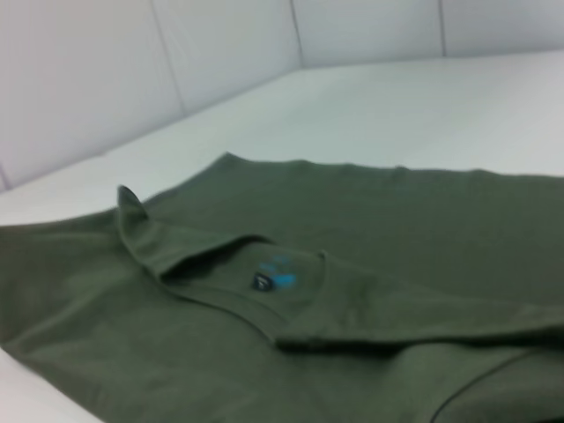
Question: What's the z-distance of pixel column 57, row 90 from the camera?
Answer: 0.912 metres.

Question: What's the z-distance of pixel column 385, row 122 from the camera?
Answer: 0.783 metres.

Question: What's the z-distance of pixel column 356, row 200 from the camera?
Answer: 0.545 metres.

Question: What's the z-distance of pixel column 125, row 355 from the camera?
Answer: 0.364 metres.

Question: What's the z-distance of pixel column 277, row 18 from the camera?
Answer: 1.269 metres.

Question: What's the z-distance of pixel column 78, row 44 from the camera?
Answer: 0.926 metres.

